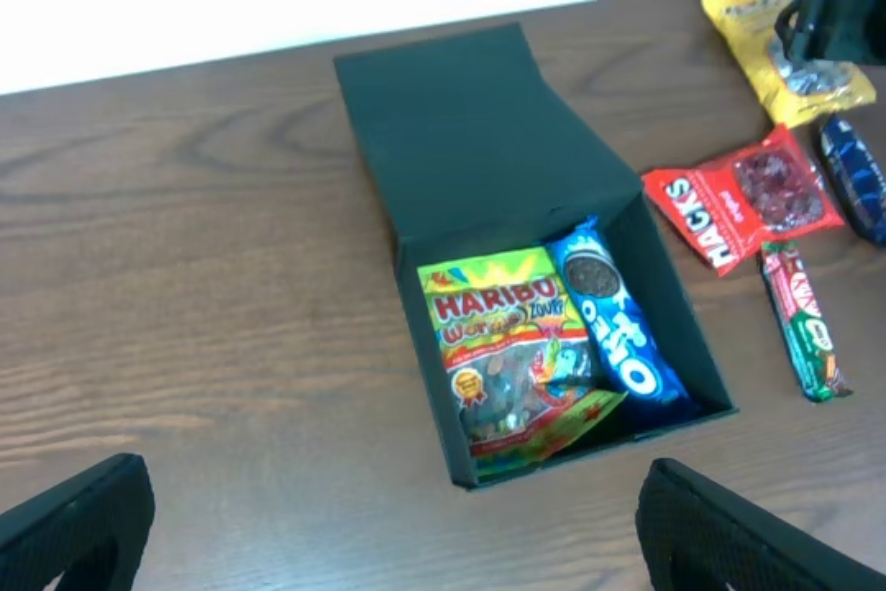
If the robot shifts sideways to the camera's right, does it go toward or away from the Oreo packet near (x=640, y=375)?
Toward
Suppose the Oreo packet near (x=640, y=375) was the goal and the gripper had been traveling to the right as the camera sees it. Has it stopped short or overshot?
Stopped short
